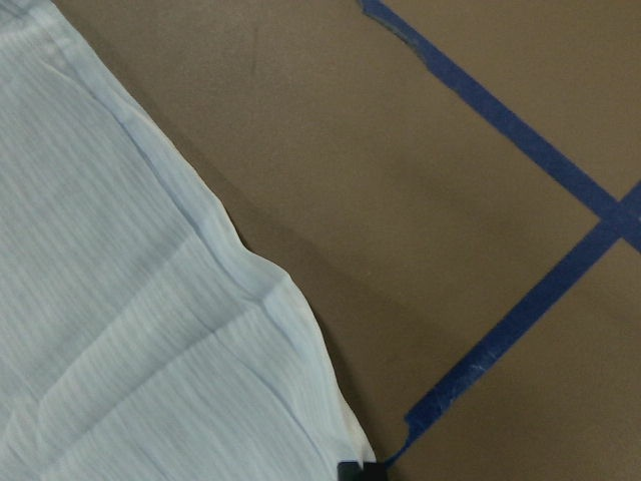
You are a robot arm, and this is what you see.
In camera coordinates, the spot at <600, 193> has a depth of 189 millimetres.
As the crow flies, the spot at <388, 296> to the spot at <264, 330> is 55 millimetres.
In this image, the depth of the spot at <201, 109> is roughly 222 millimetres.
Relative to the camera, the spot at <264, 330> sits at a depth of 199 millimetres.
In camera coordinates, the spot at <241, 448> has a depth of 196 millimetres.
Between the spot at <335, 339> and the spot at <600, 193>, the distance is 125 millimetres.
